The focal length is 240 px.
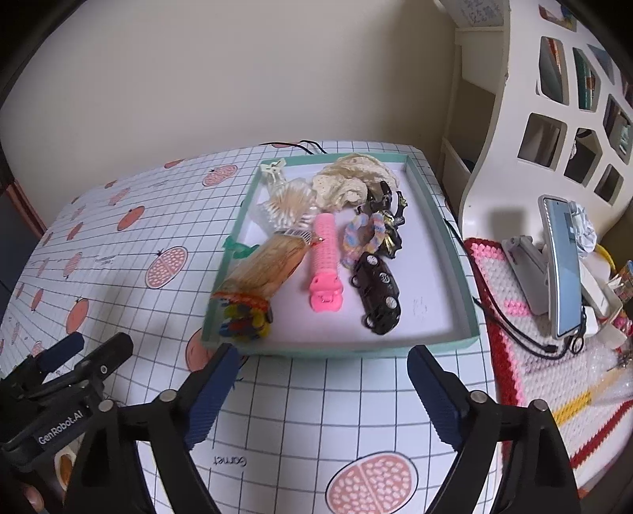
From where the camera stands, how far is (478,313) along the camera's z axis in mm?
207

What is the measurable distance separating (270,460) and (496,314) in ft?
0.840

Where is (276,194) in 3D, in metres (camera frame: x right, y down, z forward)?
(-0.055, -0.104, 0.285)

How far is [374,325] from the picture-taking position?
0.199 m

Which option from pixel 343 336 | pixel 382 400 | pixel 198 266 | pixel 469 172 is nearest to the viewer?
pixel 382 400

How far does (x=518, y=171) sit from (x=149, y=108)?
0.798m

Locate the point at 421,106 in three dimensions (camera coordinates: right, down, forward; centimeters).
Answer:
(21.6, -37.3, 39.5)

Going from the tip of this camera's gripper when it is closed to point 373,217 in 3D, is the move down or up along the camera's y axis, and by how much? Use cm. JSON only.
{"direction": "up", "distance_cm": 9.4}

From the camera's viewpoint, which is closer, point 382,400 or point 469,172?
point 382,400

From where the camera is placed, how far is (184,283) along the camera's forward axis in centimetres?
25.4

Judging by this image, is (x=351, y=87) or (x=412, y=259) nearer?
(x=412, y=259)

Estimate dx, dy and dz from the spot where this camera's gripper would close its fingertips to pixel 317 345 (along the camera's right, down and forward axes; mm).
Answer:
(-4, 20, 72)

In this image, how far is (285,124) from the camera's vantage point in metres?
0.475

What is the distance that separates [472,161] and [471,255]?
36.3cm

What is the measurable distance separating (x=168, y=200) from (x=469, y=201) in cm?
48.8

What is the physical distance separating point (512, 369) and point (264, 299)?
0.784 ft

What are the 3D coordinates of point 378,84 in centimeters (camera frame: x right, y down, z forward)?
(11.9, -40.3, 37.5)

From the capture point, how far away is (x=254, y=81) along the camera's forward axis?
386 mm

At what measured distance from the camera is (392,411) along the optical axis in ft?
0.546

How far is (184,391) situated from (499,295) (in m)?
0.296

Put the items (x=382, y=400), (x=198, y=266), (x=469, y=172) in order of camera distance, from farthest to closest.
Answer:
(x=469, y=172) → (x=198, y=266) → (x=382, y=400)

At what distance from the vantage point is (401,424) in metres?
0.159

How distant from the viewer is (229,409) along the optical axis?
0.569 ft

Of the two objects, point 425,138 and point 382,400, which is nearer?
point 382,400

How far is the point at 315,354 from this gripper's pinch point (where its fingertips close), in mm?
56

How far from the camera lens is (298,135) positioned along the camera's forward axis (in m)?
0.494

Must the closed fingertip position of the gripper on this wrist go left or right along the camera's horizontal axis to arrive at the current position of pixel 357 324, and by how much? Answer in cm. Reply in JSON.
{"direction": "right", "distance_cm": 3.1}
